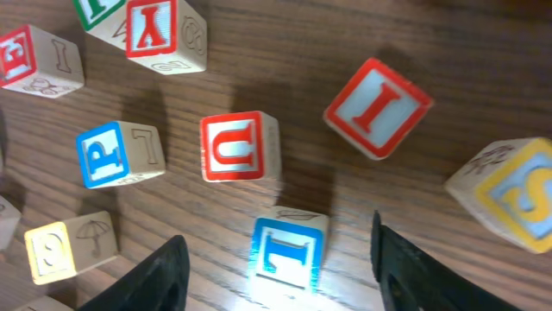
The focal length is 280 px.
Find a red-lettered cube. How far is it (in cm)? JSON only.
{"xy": [240, 135], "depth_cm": 12.5}
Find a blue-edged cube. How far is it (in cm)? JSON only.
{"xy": [119, 150], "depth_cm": 14.1}
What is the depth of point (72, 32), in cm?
19.0
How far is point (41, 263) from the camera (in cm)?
15.4
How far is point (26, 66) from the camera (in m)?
0.159
